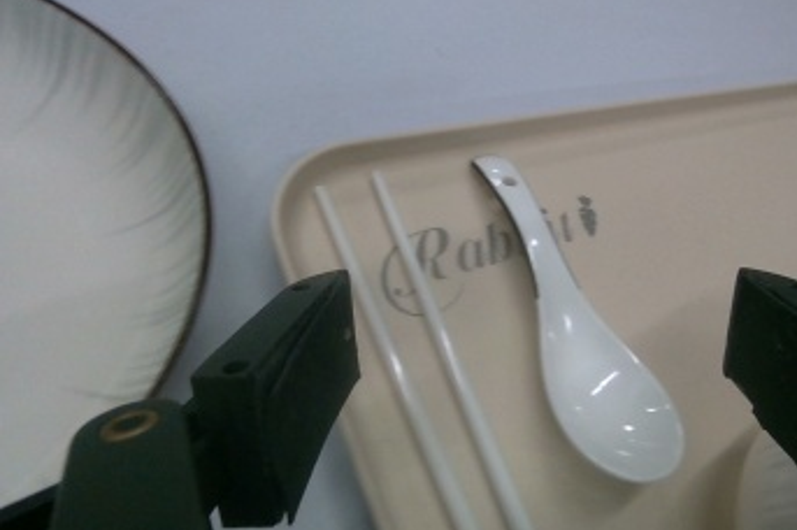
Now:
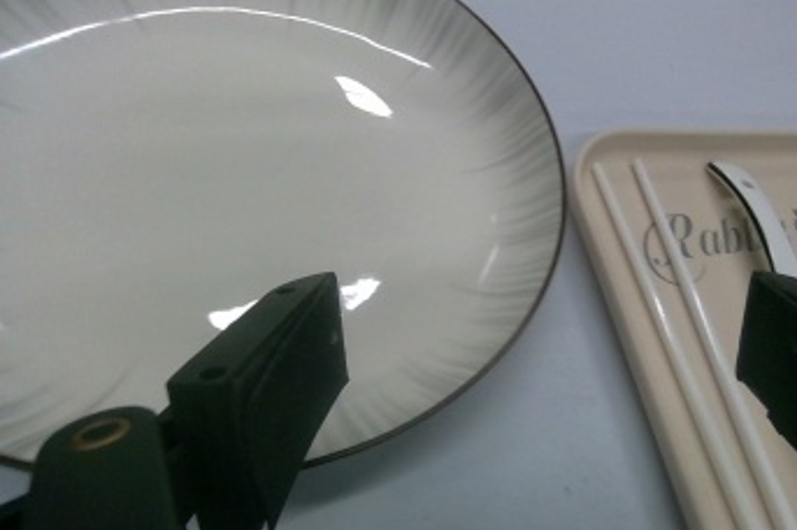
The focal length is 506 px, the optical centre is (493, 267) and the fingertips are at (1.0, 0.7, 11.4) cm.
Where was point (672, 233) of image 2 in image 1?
[417, 254]
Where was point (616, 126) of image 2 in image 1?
[344, 138]
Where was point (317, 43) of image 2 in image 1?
out of view
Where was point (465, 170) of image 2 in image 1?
[117, 229]
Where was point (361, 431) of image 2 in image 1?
out of view
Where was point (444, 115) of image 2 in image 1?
[88, 160]
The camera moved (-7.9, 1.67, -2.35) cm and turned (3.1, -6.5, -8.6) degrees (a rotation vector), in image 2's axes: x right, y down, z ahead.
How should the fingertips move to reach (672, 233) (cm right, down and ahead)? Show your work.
In image 1: (417, 254)
Lens distortion: small
Corrected for the turn = (417, 254) rotated by (-3.1, 6.5, 8.6) degrees = (475, 274)
Shift in x = 475 - 672 = -197 px
Pixels from centre = 475 - 493 = -18 px
Depth = (focal length × move right - pixels from centre × move ahead) / shift = (506 × (-7.9) - (-18) × (-2.35)) / (-197) = (-3997.4 - 42.3) / (-197) = -4039.7 / (-197) = 20.5 cm
Right of the camera = (x - centre x) × depth / focal length = (672 - 493) × 20.5 / 506 = 7.3 cm
Down from the camera = (y - centre y) × depth / focal length = (233 - 267) × 20.5 / 506 = -1.4 cm
Offset = (right, down, depth) - fingertips = (7.3, -1.4, 20.5) - (1.0, 0.7, 11.4) = (6.3, -2.1, 9.1) cm
Is that point where the fingertips would close? no
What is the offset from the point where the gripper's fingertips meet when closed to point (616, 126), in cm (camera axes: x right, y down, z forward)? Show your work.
In image 1: (344, 138)
Lens distortion: small
Corrected for the turn = (344, 138) rotated by (-3.1, 6.5, 8.6) degrees = (424, 154)
Shift in x = 424 - 616 = -192 px
Pixels from centre = 424 - 493 = -69 px
Depth = (focal length × move right - pixels from centre × move ahead) / shift = (506 × (-7.9) - (-69) × (-2.35)) / (-192) = (-3997.4 - 162.15) / (-192) = -4159.55 / (-192) = 21.7 cm
Right of the camera = (x - centre x) × depth / focal length = (616 - 493) × 21.7 / 506 = 5.3 cm
Down from the camera = (y - centre y) × depth / focal length = (126 - 267) × 21.7 / 506 = -6.0 cm
Offset = (right, down, depth) - fingertips = (5.3, -6.0, 21.7) - (1.0, 0.7, 11.4) = (4.3, -6.7, 10.3) cm
Is that point where the fingertips would close? no
